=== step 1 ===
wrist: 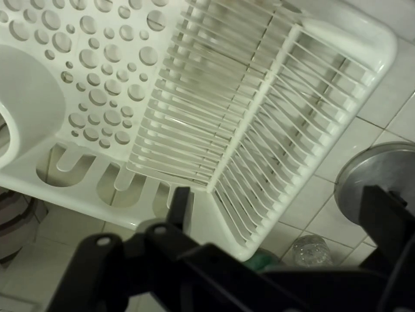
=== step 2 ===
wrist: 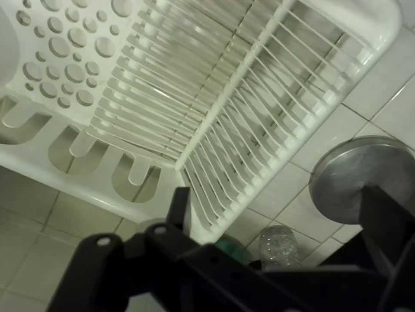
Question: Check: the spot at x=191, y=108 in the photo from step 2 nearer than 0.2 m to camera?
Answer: nope

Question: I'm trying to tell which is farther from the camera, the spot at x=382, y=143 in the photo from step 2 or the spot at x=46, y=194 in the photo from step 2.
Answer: Checking the spot at x=382, y=143 in the photo from step 2 against the spot at x=46, y=194 in the photo from step 2, the farther from the camera turns out to be the spot at x=46, y=194 in the photo from step 2.

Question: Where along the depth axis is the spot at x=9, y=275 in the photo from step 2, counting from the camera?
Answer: The depth of the spot at x=9, y=275 in the photo from step 2 is 0.518 m.

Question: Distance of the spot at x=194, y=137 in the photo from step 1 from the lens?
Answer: The distance from the camera to the spot at x=194, y=137 in the photo from step 1 comes out to 0.477 m.

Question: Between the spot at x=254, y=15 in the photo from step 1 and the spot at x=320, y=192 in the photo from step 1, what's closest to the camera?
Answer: Depth-wise, of the spot at x=254, y=15 in the photo from step 1 and the spot at x=320, y=192 in the photo from step 1, the nearer is the spot at x=254, y=15 in the photo from step 1.

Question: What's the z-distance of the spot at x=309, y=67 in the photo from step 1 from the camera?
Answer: From the look of it, the spot at x=309, y=67 in the photo from step 1 is 0.399 m from the camera.

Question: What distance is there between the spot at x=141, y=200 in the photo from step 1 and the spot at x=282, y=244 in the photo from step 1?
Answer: In the real scene, the spot at x=141, y=200 in the photo from step 1 and the spot at x=282, y=244 in the photo from step 1 are separated by 0.289 m, point to point.

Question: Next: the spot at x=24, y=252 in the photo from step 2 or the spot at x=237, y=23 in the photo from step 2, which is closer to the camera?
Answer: Comparing the spot at x=24, y=252 in the photo from step 2 and the spot at x=237, y=23 in the photo from step 2, the smaller distance from the camera belongs to the spot at x=237, y=23 in the photo from step 2.

